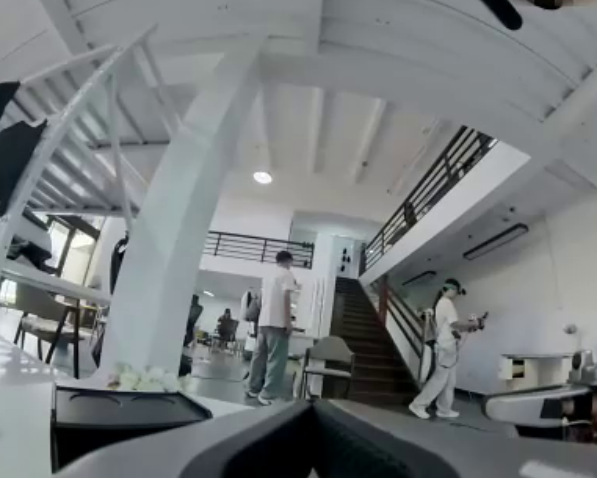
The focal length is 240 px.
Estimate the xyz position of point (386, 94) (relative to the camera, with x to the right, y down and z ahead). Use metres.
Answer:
(0.592, -1.027, 1.505)

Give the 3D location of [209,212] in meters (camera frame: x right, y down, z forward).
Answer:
(-0.408, -0.128, 1.065)

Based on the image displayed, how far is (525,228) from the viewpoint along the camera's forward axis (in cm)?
217.3

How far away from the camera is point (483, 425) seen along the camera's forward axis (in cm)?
154.8

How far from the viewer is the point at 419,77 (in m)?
1.447

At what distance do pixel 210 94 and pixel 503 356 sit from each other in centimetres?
359.8

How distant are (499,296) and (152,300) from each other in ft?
13.756

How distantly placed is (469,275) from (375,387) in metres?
2.661

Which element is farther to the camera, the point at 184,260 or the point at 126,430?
the point at 184,260

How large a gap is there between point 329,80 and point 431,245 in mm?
2953

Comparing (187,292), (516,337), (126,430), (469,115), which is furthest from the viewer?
(516,337)

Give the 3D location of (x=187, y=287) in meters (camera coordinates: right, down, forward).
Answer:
(-0.462, 0.190, 0.915)

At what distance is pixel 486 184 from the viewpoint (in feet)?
7.164

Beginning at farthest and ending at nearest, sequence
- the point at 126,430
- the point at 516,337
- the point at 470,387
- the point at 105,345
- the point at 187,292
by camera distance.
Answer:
the point at 470,387
the point at 516,337
the point at 187,292
the point at 105,345
the point at 126,430

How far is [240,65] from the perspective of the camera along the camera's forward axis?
1277 mm

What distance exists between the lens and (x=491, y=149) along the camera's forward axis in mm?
2124

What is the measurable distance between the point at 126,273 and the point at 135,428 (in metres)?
0.694

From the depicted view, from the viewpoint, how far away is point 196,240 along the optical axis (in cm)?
97.2

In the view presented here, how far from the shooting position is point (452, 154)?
3148 millimetres

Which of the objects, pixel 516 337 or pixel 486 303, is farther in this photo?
pixel 486 303

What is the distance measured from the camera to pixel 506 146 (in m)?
1.887

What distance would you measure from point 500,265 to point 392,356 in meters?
2.277
